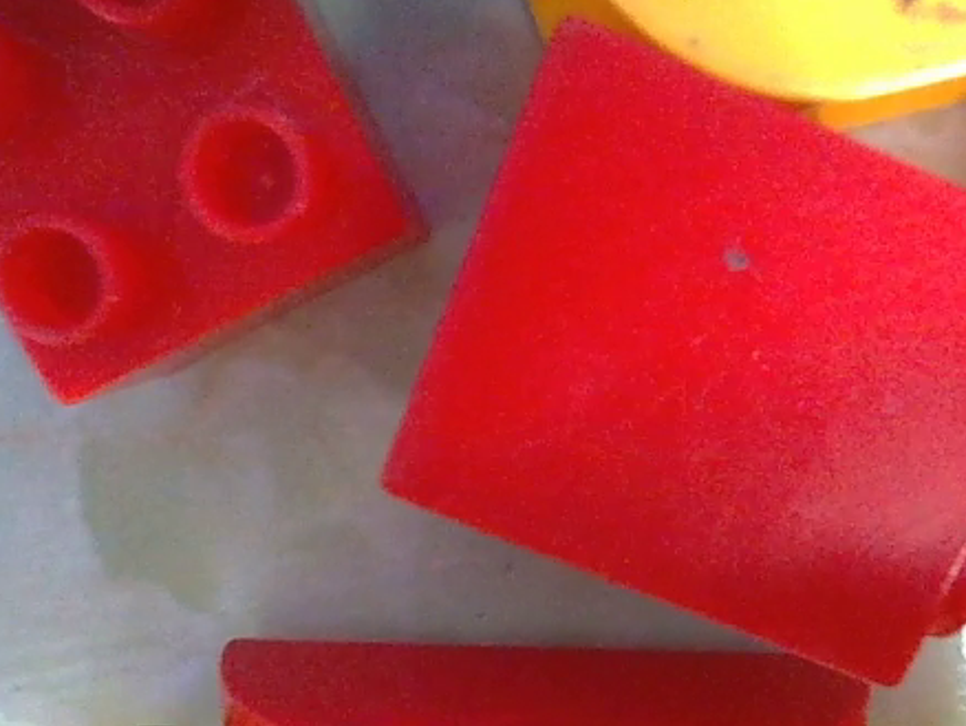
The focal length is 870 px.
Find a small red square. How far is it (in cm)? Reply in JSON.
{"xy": [748, 365], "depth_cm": 5.5}
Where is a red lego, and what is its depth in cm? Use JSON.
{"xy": [131, 129], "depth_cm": 6.2}
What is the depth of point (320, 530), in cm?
9.0
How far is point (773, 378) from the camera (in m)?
0.055
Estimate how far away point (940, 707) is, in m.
0.094
